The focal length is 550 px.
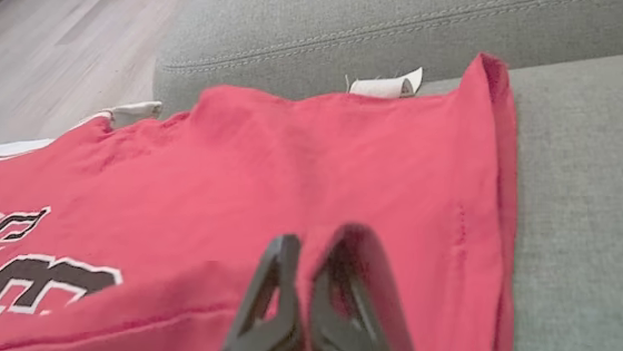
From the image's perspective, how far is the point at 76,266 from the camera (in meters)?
0.224

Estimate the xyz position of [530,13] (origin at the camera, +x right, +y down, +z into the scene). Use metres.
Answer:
(0.148, -0.109, 0.382)

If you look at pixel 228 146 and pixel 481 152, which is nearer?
pixel 481 152

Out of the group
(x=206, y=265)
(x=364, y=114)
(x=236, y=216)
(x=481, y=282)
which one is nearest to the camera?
(x=481, y=282)

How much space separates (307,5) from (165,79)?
0.484 feet

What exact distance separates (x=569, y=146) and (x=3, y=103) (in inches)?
63.20

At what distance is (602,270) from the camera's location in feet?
0.528

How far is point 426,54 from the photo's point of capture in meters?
0.409

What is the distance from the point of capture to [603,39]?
37.1cm

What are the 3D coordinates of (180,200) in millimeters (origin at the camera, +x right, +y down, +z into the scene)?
(-59, 11, 246)

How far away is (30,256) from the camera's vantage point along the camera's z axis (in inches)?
9.48

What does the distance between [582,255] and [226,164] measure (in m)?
0.157

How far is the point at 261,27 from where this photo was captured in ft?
1.514

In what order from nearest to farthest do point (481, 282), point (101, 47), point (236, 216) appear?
point (481, 282) → point (236, 216) → point (101, 47)

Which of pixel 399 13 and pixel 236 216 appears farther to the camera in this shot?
pixel 399 13

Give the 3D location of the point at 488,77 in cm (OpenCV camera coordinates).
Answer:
(7.8, -4.3, 24.6)

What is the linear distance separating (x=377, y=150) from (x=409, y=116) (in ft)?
0.091

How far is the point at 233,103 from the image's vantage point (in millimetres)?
282

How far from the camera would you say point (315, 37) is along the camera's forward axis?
1.438 ft

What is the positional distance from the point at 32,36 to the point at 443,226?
78.47 inches

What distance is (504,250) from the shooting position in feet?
0.558

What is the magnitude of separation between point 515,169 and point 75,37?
1.757 m

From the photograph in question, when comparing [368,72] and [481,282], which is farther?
[368,72]
